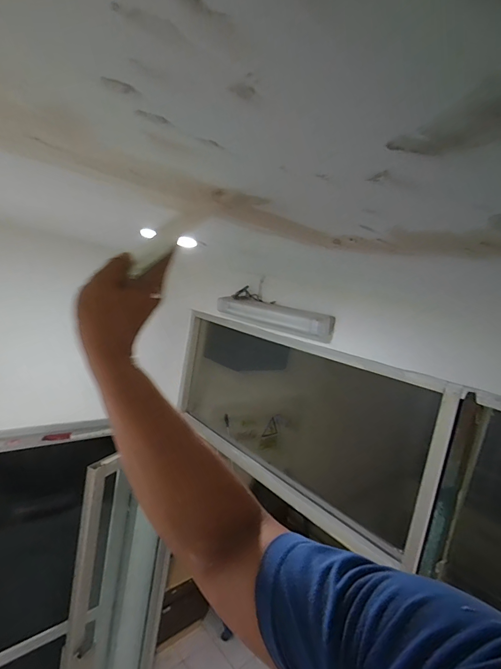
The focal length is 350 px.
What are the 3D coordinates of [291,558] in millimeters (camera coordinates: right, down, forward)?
(34, 189, 297)

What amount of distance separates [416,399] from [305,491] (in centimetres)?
81.2

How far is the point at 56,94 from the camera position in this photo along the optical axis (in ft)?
0.683

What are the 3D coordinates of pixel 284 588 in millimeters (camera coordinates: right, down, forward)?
(27, 201, 280)

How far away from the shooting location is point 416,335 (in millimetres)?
1051

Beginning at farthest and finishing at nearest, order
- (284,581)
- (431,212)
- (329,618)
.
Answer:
(431,212) → (284,581) → (329,618)

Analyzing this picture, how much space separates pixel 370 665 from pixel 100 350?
31.2cm

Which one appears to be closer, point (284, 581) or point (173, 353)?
point (284, 581)

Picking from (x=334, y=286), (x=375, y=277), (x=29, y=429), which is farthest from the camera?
(x=29, y=429)

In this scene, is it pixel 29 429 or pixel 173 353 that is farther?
pixel 173 353

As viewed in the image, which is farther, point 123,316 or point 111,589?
point 111,589

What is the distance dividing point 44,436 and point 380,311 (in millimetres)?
1581

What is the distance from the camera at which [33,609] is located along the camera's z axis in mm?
1885

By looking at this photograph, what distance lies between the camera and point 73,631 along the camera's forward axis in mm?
1557

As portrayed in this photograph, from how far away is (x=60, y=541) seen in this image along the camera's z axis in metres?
2.051

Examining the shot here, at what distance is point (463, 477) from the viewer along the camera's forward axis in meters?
1.049

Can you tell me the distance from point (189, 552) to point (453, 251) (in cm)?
43.4

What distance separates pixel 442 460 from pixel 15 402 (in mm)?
1671

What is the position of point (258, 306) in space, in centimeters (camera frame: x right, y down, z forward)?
(3.4, -12.5, 153.6)

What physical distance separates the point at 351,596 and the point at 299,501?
129.4cm

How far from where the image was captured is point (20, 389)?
1.544 metres

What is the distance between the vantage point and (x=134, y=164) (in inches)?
12.54

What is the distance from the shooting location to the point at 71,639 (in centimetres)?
157.0
